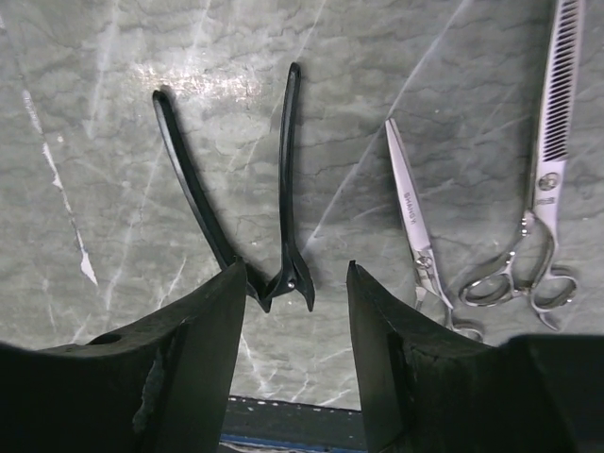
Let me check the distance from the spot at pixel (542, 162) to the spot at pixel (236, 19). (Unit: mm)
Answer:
124 millimeters
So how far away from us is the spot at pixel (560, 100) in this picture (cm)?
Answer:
12.8 centimeters
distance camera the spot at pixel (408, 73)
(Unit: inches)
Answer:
5.2 inches
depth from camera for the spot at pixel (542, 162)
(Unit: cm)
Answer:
14.1 centimeters
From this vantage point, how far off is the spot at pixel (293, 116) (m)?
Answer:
0.142 meters
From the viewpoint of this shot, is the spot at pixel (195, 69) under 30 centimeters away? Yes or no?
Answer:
yes
